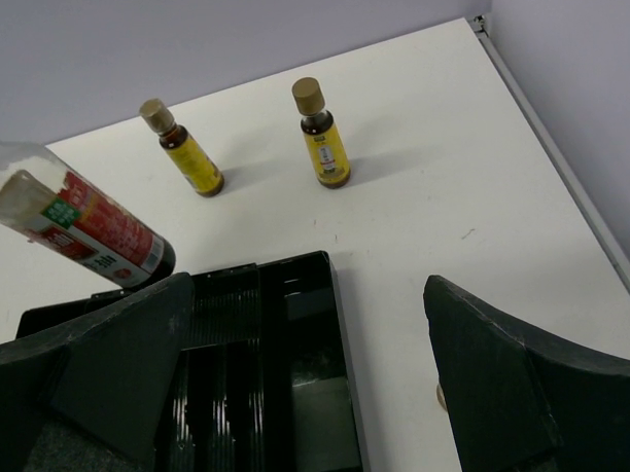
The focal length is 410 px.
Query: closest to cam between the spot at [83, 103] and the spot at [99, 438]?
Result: The spot at [99, 438].
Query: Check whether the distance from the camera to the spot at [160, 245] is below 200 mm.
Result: Nope.
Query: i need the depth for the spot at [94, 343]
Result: 88 mm.
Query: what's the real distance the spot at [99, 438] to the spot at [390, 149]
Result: 490 mm.
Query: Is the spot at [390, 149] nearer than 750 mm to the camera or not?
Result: Yep.
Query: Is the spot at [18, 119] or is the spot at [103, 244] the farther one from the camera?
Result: The spot at [18, 119].
